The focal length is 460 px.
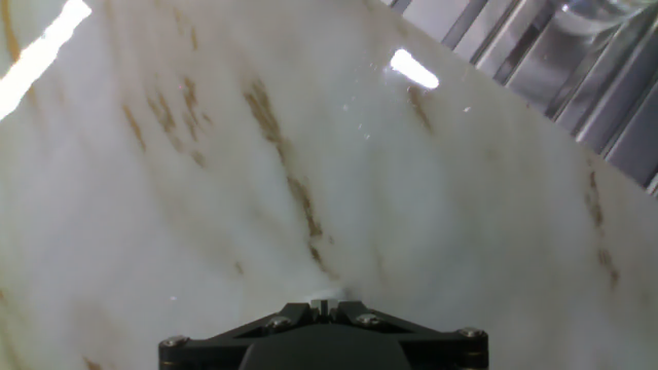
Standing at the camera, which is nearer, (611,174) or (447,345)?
(447,345)

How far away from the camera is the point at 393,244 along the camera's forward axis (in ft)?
0.94

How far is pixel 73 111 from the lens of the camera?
27.6cm

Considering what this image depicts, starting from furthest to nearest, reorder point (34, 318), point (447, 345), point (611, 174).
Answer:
1. point (611, 174)
2. point (34, 318)
3. point (447, 345)

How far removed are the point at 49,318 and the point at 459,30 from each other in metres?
0.30

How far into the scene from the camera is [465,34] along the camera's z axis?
0.29 m

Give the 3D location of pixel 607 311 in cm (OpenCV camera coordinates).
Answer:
(17.3, 8.2, 29.3)

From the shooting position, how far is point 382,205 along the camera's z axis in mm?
286

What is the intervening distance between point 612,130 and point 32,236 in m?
0.36

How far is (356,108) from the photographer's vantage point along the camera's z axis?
287 mm

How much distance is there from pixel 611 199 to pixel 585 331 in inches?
3.31

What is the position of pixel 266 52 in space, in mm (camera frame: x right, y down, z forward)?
(-40, -78, 285)

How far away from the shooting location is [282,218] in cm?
28.3

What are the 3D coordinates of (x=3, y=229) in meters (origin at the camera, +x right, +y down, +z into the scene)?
(-0.192, 0.029, 0.272)

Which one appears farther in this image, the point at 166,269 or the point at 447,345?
the point at 166,269

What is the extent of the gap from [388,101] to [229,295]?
0.15m

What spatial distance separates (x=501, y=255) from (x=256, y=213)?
154 millimetres

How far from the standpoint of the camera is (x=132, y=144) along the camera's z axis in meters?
0.28

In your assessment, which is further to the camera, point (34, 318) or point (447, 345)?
point (34, 318)

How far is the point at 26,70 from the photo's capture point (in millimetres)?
275

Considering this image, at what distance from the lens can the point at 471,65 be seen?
29.3cm

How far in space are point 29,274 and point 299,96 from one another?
19.0 cm

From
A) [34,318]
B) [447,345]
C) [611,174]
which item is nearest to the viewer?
[447,345]
